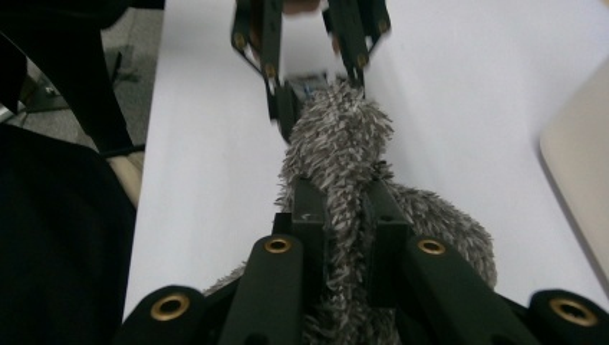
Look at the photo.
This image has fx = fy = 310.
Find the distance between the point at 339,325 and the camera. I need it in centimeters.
7.7cm, roughly.
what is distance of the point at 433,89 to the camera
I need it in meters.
0.296m or so.
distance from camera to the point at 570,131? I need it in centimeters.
Roughly 22.1cm.
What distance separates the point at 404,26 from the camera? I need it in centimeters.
Around 34.7cm.
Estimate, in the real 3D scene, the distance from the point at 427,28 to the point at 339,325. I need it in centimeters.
It comes to 35.6cm.
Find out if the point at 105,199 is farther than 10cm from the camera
Yes.
